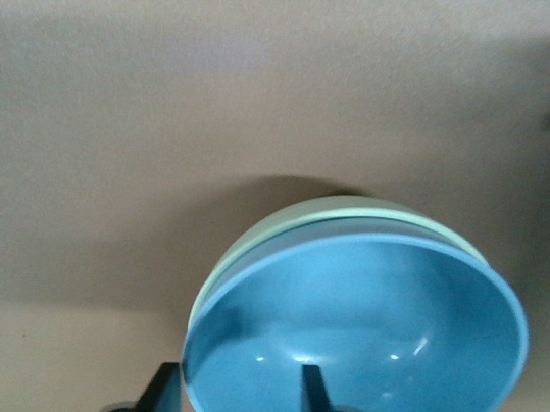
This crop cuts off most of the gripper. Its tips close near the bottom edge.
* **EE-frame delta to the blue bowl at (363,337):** right 61 millimetres, up 13 millimetres and forward 41 millimetres
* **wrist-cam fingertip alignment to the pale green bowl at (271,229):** right 13 millimetres and up 71 millimetres
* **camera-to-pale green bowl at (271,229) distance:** 145 millimetres
